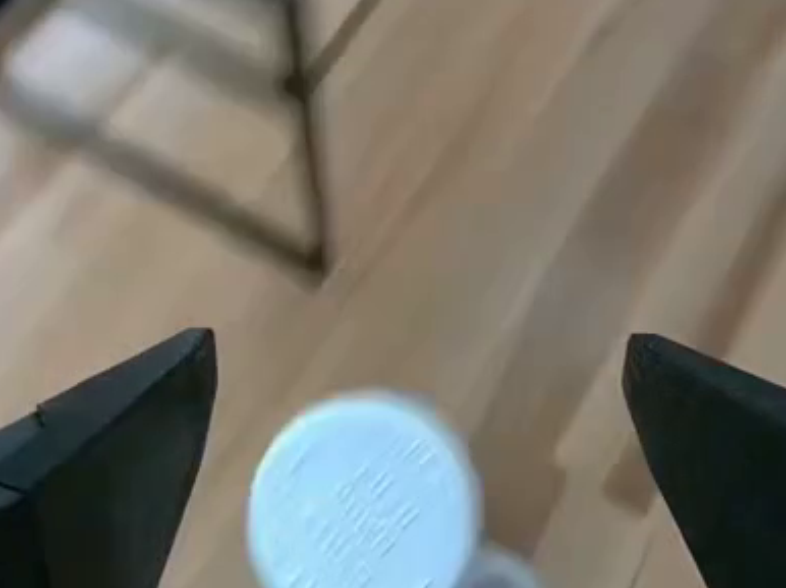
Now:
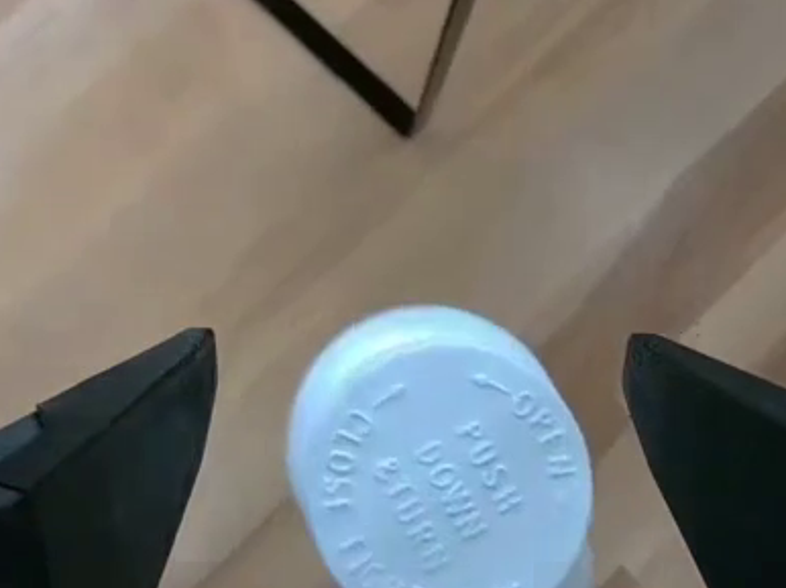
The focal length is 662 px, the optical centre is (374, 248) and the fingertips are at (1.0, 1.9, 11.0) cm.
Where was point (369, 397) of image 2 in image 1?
[293, 456]
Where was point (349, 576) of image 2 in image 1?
out of view
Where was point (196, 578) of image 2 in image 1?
out of view
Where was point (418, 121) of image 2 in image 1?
[326, 270]
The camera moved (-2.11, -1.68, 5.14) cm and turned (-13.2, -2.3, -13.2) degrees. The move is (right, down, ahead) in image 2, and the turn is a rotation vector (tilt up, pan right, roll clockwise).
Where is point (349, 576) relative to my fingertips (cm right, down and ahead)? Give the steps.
In image 1: out of view, so can't triangulate
Estimated depth ~ 11.7 cm
Right of the camera = (x - centre x) * depth / focal length = (349 - 374) * 11.7 / 662 = -0.4 cm
Down from the camera = (y - centre y) * depth / focal length = (576 - 248) * 11.7 / 662 = 5.8 cm
From the fingertips = (right, down, depth) - fingertips = (-0.4, 5.8, 11.7) - (1.0, 1.9, 11.0) = (-1.4, 3.9, 0.7) cm
Would closing now pinch that exact spot? no
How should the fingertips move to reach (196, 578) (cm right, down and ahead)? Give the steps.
In image 1: out of view, so can't triangulate
Estimated depth ~ 24.8 cm
Right of the camera = (x - centre x) * depth / focal length = (196 - 374) * 24.8 / 662 = -6.7 cm
Down from the camera = (y - centre y) * depth / focal length = (578 - 248) * 24.8 / 662 = 12.4 cm
From the fingertips = (right, down, depth) - fingertips = (-6.7, 12.4, 24.8) - (1.0, 1.9, 11.0) = (-7.7, 10.5, 13.8) cm
Would closing now pinch that exact spot? no
